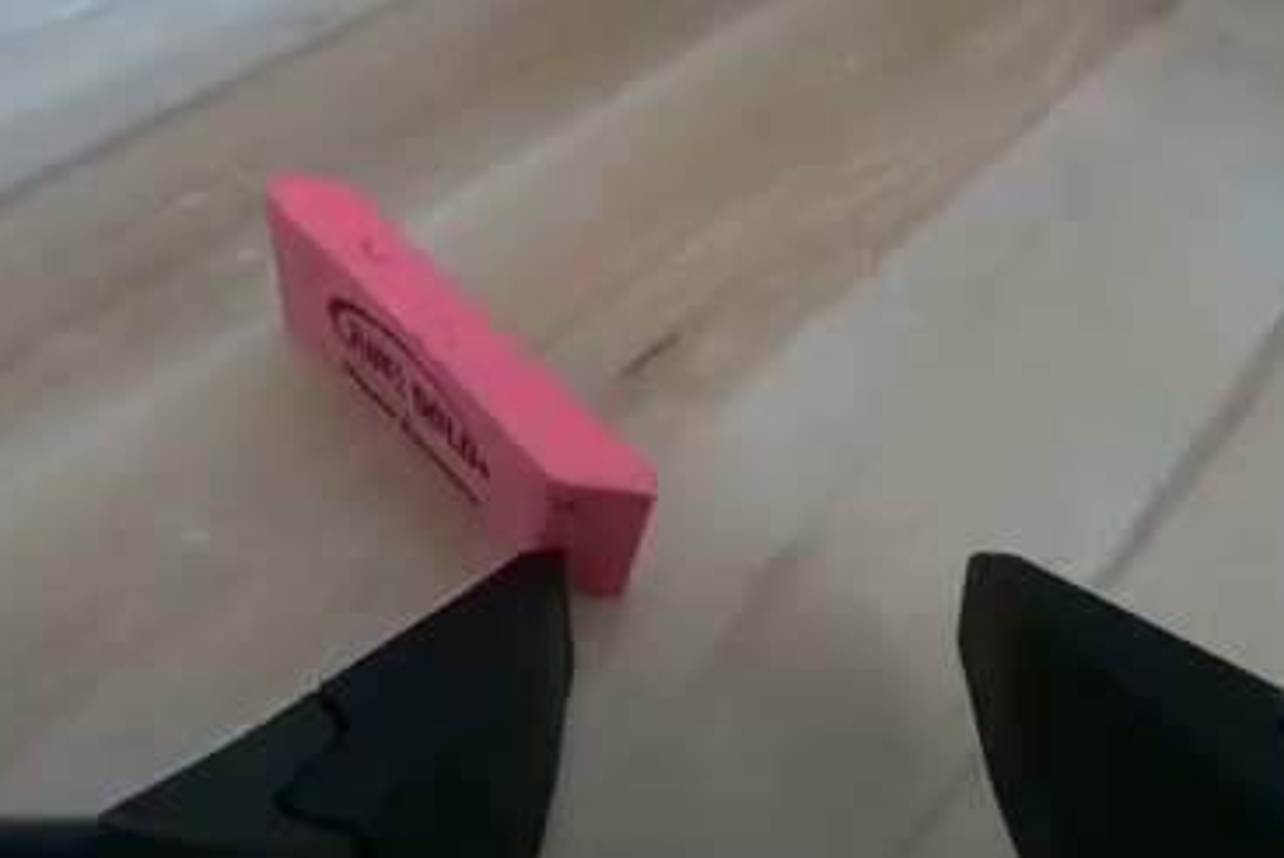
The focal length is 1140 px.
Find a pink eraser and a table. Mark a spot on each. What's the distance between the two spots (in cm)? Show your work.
Pink eraser: pixel (460, 379), depth ≈ 9.1 cm
Table: pixel (68, 579), depth ≈ 8.7 cm
Gap across the image ≈ 3.3 cm
Depth gap = 9.1 − 8.7 = 0.4 cm
Total distance = √(gap across the image² + depth gap²) = √(3.3² + 0.4²) = 3.3 cm
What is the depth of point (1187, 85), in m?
0.164
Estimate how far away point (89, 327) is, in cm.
10.0
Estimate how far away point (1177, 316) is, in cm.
13.4
